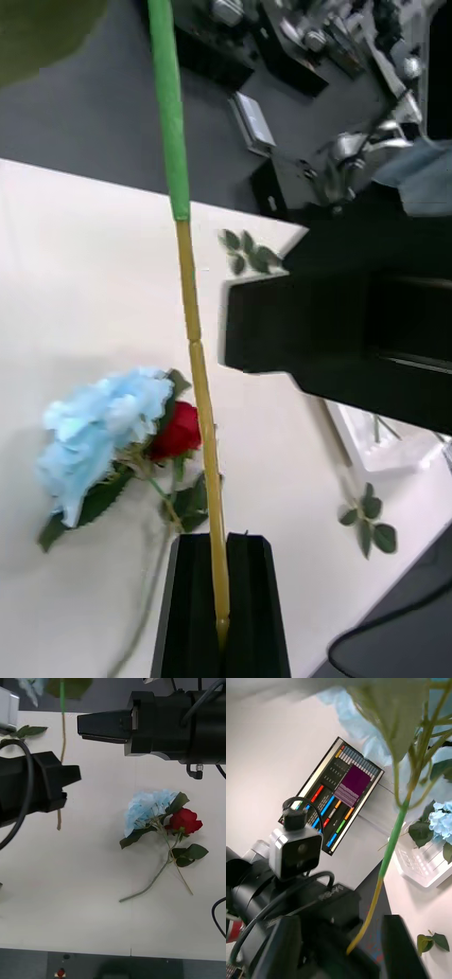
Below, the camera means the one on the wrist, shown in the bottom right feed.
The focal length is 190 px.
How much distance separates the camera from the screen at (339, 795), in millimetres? 1925 millimetres
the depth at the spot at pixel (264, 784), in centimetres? 221.6 centimetres
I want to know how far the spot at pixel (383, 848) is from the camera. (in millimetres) 2522 millimetres
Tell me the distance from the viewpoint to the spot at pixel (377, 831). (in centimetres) 242.4 centimetres
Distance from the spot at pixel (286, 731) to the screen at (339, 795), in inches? 39.2 inches
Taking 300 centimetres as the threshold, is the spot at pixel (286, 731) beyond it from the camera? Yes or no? no
